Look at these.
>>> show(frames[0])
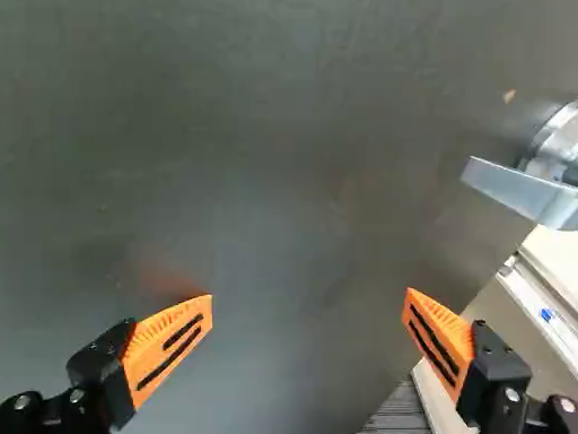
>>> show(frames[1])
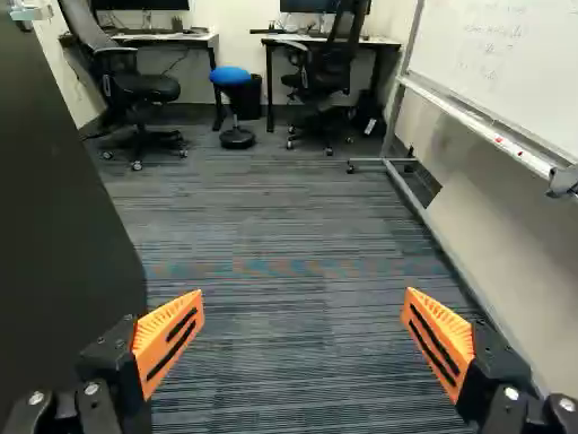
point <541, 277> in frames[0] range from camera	23 inches
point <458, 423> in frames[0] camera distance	32 inches
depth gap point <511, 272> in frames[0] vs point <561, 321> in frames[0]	5 inches
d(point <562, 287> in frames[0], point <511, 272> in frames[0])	4 inches
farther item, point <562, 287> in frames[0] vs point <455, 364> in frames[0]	point <562, 287> in frames[0]
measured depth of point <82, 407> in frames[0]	4 inches
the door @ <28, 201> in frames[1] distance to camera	20 inches
